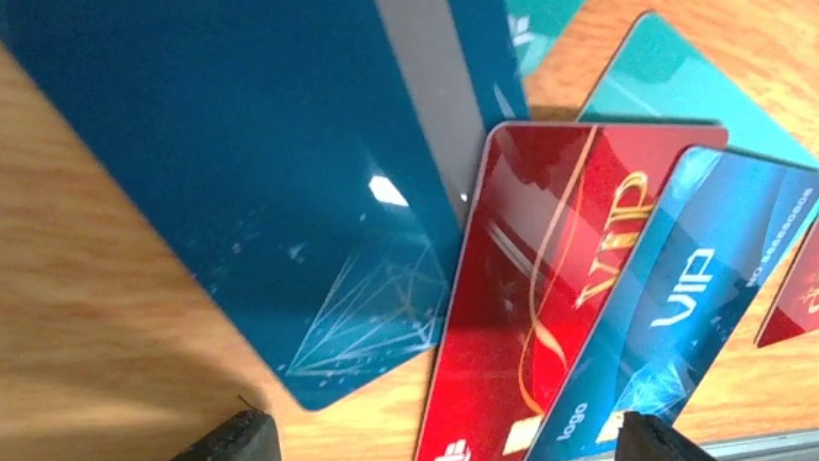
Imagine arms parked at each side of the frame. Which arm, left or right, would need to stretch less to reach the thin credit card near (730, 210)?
Right

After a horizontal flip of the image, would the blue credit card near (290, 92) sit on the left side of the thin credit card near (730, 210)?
No

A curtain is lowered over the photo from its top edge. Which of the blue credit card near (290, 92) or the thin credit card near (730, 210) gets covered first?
The blue credit card

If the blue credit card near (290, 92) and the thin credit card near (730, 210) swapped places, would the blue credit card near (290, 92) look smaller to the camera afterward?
Yes

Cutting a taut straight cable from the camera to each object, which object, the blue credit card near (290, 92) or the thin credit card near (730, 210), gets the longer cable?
The thin credit card

